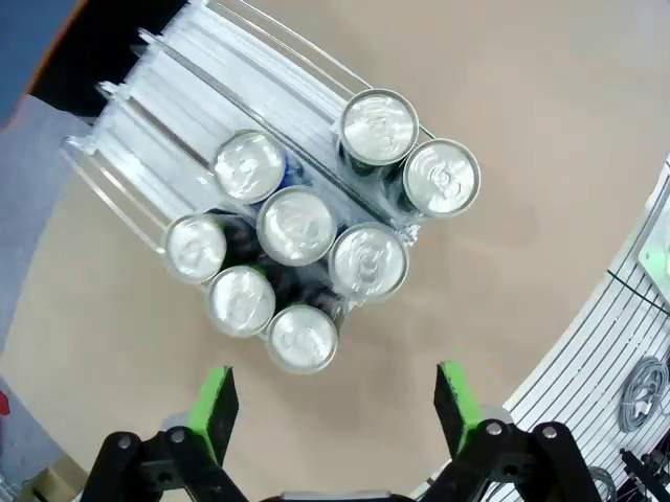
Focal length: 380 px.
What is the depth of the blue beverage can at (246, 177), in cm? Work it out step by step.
Actual span ≈ 4.8 cm
Endpoints: (227, 194), (282, 147)
Span in the image = √((282 − 227)² + (194 − 147)²) = 72 px
Depth = focal length × actual span / span in the image = 380 × 4.8 / 72 = 25.3 cm
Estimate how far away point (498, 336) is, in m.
0.388
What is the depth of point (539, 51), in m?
0.352
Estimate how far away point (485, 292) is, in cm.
38.4
